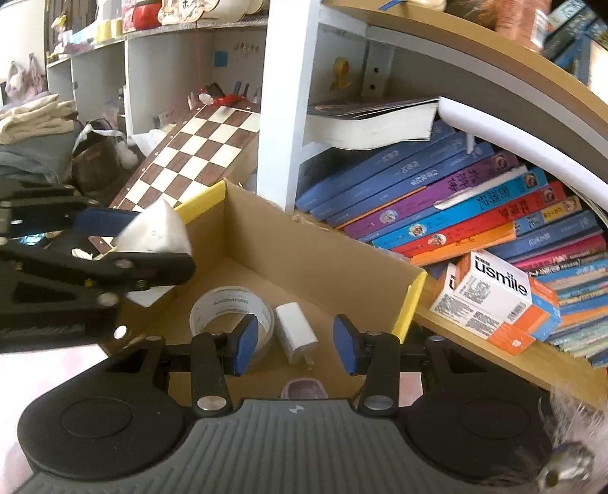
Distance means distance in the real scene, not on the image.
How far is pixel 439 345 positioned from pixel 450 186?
0.247 meters

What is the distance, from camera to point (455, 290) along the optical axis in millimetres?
266

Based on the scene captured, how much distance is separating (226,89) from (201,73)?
8.0 centimetres

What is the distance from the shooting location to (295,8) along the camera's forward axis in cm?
16.6

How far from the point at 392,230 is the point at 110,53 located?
36.45 inches

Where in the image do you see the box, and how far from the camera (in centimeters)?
(315,251), 28.7 centimeters

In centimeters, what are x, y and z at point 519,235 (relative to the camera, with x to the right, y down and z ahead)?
(25.4, -2.0, 24.7)

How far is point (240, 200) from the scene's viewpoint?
1.006ft

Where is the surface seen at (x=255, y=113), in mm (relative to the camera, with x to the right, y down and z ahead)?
(-53, -188, 345)

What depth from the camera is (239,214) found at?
319mm

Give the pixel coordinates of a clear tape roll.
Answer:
(230, 308)

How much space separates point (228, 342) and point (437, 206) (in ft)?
0.902

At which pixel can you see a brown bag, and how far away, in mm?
[99,160], 308 mm

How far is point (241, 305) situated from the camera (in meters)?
0.301

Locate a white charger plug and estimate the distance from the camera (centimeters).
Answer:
(296, 336), 25.6 centimeters

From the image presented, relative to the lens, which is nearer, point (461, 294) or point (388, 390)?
point (388, 390)

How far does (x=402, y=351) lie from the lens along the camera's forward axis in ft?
0.283

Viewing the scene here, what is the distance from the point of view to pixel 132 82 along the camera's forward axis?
1.384 ft

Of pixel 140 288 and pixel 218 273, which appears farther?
pixel 218 273

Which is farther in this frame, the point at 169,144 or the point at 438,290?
the point at 169,144

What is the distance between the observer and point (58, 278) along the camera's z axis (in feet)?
0.273
